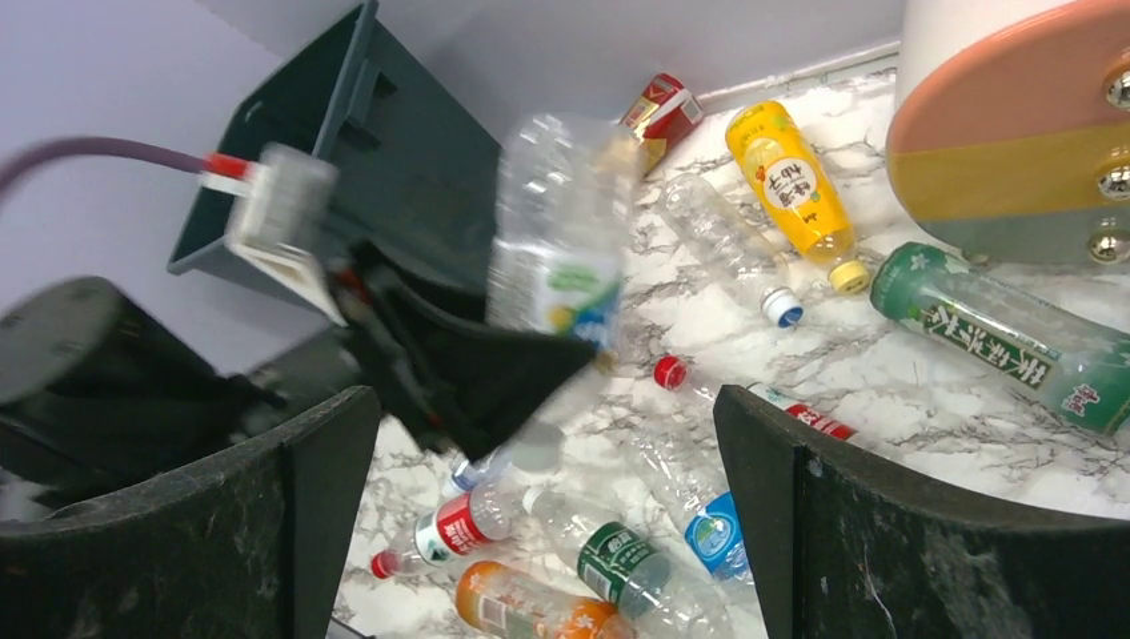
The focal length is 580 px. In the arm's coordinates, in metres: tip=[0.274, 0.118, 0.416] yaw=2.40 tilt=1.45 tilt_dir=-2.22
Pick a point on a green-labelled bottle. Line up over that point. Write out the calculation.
Green-labelled bottle: pixel (1061, 353)
Where the gripper would land: (886, 569)
Offset right in the image ≈ 0.146 m
Offset up in the image ≈ 0.106 m
Image right, in the arm's axes = (cos(yaw), sin(yaw)) = (cos(2.40), sin(2.40)) = (-0.737, 0.675)
Image up, in the arm's axes = (-sin(yaw), cos(yaw)) = (-0.675, -0.737)
Move = offset right × image right + offset up × image up = 0.146 × (-0.737, 0.675) + 0.106 × (-0.675, -0.737) = (-0.179, 0.020) m
Goal = tip + move = (0.274, 0.118) + (-0.179, 0.020) = (0.095, 0.138) m
Length of the move = √((-0.179)² + 0.020²) = 0.180 m
Lined up before moving (within 0.02 m)? 0.180 ≥ 0.02, so no
